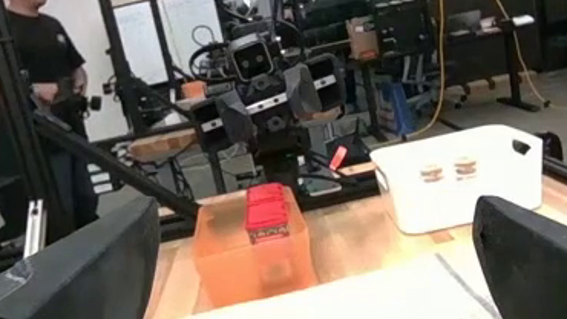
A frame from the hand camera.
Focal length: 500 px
From where the picture was taken, the spot at (143, 46) is about 3.43 m away.
In camera coordinates, the spot at (540, 62) has a depth of 4.47 m.
Relative to the camera, the spot at (215, 229) sits at a depth of 0.59 m.
From where the picture was taken, the spot at (492, 25) is about 4.15 m away.
